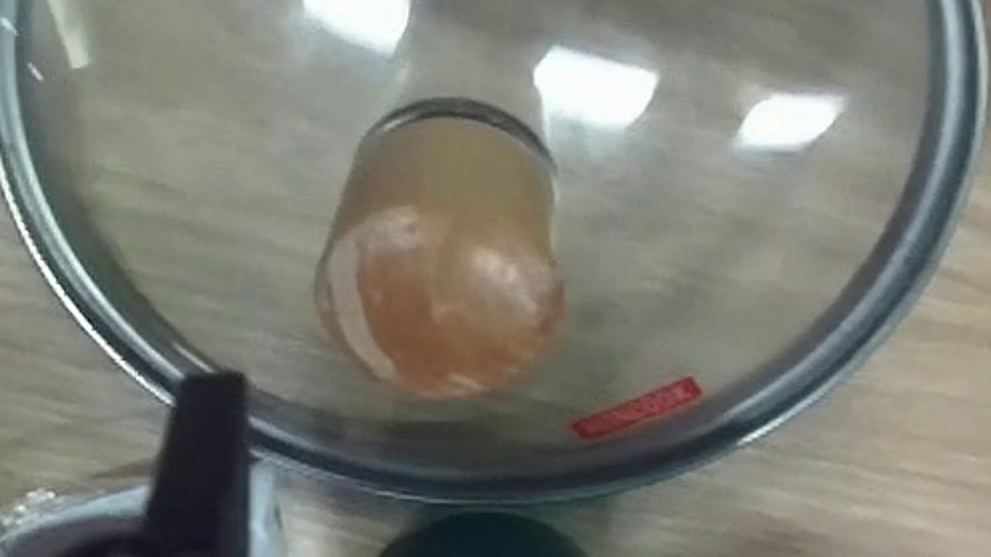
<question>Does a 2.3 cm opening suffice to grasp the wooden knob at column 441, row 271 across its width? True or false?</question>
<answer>false</answer>
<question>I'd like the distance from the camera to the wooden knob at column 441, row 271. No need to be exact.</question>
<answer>Roughly 22 cm from the viewpoint.</answer>
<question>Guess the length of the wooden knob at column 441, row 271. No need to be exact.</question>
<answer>Somewhere around 5 cm.</answer>
